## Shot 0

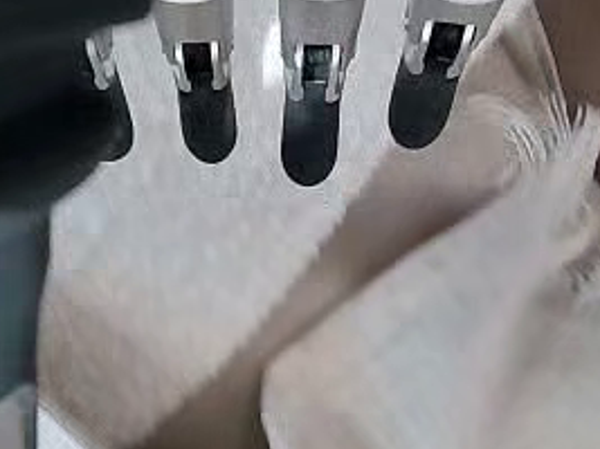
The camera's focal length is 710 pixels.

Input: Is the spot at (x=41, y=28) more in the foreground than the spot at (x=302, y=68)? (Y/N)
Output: Y
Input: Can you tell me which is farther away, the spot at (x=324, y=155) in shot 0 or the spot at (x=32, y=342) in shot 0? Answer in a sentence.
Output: Between the spot at (x=324, y=155) in shot 0 and the spot at (x=32, y=342) in shot 0, the more distant from the lens is the spot at (x=324, y=155) in shot 0.
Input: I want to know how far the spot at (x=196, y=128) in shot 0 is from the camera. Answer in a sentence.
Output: The spot at (x=196, y=128) in shot 0 appears at a camera distance of 6.7 inches.
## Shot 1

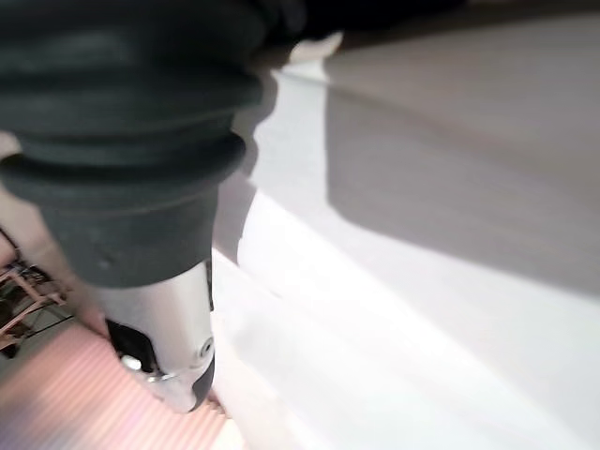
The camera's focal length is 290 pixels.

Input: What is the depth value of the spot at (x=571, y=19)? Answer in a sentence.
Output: The spot at (x=571, y=19) lies at roughly 3.9 inches from the camera.
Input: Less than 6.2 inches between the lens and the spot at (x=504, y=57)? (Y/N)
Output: Y
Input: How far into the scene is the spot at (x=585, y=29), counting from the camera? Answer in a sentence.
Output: Seen from the camera, the spot at (x=585, y=29) lies at a depth of 3.8 inches.
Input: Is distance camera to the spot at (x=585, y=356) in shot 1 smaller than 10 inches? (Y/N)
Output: Y
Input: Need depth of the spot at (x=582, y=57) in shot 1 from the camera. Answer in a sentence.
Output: The distance from the camera to the spot at (x=582, y=57) in shot 1 is 3.9 inches.
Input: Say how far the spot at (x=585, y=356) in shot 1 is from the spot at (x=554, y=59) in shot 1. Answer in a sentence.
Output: The actual distance between the spot at (x=585, y=356) in shot 1 and the spot at (x=554, y=59) in shot 1 is close to 5.6 inches.
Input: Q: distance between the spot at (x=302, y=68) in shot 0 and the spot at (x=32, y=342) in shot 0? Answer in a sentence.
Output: The actual distance between the spot at (x=302, y=68) in shot 0 and the spot at (x=32, y=342) in shot 0 is close to 3.9 inches.
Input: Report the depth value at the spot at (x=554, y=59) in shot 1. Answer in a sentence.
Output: The spot at (x=554, y=59) in shot 1 is at a depth of 4.1 inches.
